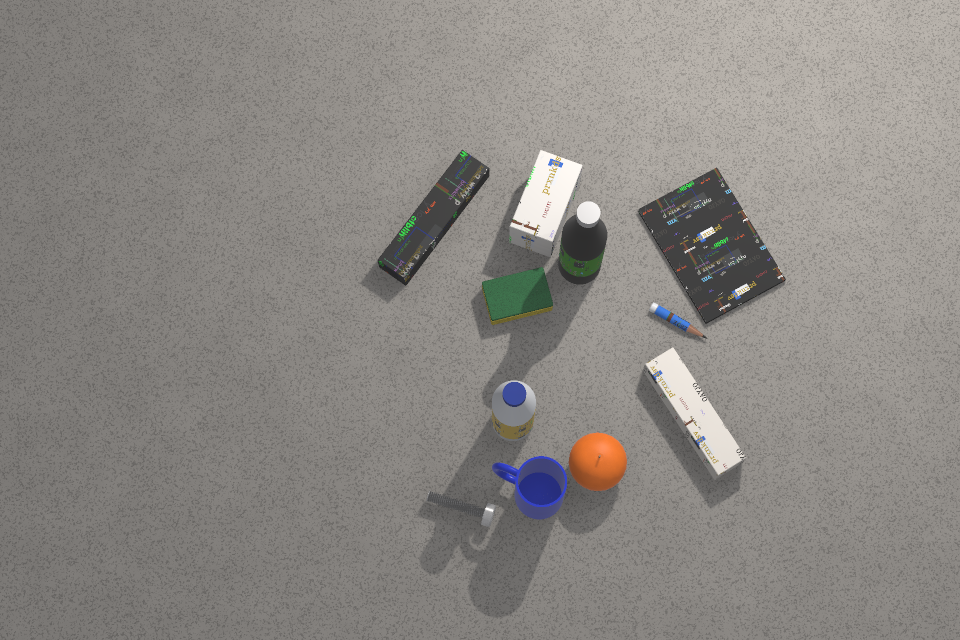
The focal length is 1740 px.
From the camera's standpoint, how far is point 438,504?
2.319 meters

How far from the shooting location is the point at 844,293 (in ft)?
7.899

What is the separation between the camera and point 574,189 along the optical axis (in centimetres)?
239.3

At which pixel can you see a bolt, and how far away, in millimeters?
[464, 507], 2316 millimeters

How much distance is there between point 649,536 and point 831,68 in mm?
727

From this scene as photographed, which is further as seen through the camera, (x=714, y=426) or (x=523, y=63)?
(x=523, y=63)

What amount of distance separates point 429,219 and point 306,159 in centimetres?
20.7

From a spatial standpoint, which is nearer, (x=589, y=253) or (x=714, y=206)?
(x=589, y=253)

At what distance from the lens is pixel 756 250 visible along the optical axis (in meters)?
2.414

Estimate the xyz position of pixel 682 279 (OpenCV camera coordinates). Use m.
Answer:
(0.280, -0.056, 2.404)

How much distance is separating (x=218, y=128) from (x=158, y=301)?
0.871 ft

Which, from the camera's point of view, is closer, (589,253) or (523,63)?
(589,253)

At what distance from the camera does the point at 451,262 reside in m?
2.422

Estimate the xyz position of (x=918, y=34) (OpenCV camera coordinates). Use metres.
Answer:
(0.632, -0.412, 2.503)

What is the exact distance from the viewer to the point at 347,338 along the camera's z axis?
2396 mm

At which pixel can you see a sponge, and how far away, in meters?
[517,296], 2.379 meters

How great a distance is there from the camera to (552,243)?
236.0 centimetres

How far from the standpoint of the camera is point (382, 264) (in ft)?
7.842

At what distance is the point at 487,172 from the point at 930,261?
62.9 cm
